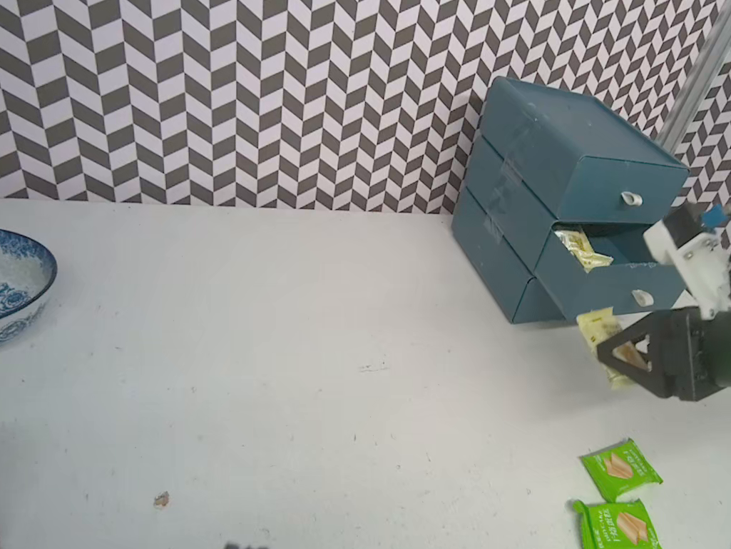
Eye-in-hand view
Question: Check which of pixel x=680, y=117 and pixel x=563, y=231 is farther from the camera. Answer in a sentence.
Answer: Between pixel x=563, y=231 and pixel x=680, y=117, the one that lies farther from the camera is pixel x=680, y=117.

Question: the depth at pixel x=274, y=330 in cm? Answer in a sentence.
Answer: In this image, the depth of pixel x=274, y=330 is roughly 53.5 centimeters.

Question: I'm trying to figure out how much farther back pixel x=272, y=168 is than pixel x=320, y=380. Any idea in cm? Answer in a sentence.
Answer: Depth-wise, pixel x=272, y=168 exceeds pixel x=320, y=380 by 18.8 centimeters.

